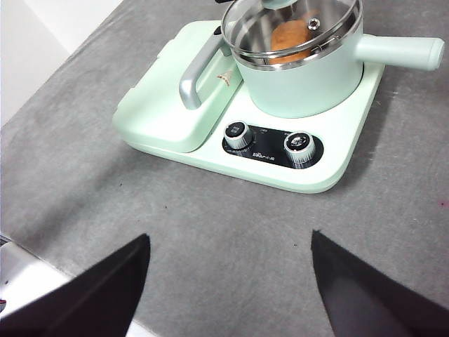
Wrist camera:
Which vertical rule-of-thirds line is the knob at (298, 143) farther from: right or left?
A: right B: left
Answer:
B: left
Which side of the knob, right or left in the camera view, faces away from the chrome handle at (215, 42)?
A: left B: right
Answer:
B: right
